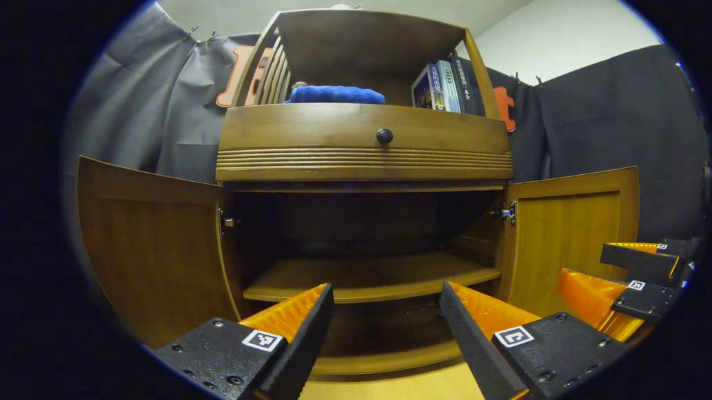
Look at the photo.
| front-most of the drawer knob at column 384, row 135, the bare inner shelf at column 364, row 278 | The drawer knob |
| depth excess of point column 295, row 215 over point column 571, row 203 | 44.0 cm |
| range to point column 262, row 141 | 32.1 cm |
